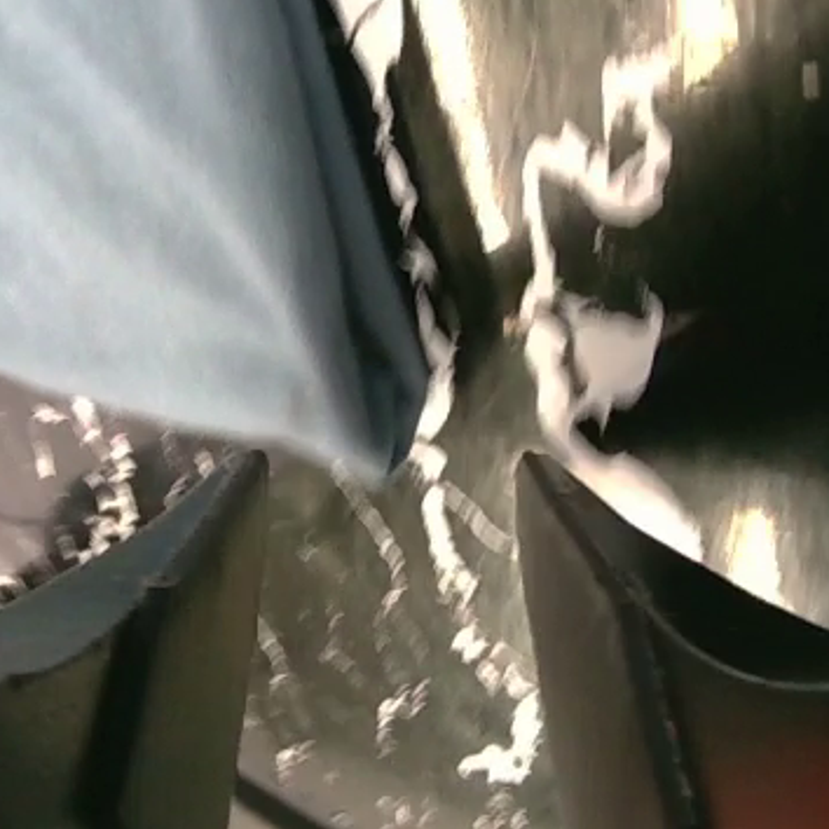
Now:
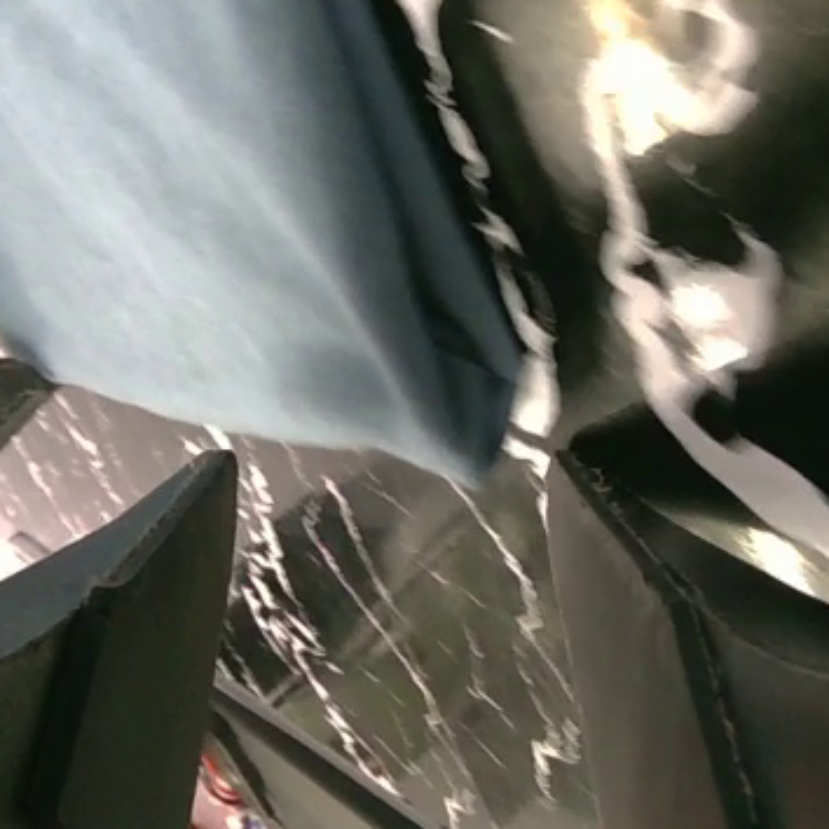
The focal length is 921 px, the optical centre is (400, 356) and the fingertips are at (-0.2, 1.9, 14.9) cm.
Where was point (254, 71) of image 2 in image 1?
[227, 107]
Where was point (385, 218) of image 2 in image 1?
[330, 245]
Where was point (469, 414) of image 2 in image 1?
[384, 420]
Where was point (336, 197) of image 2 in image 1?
[293, 228]
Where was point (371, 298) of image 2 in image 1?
[311, 316]
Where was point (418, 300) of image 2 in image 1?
[348, 319]
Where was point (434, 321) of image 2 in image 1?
[359, 337]
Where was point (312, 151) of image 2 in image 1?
[276, 186]
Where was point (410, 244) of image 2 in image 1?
[346, 267]
